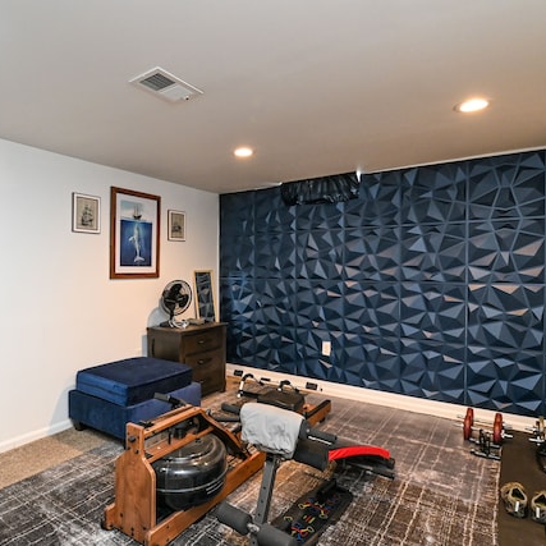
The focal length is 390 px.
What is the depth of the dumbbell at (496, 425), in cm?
312.4
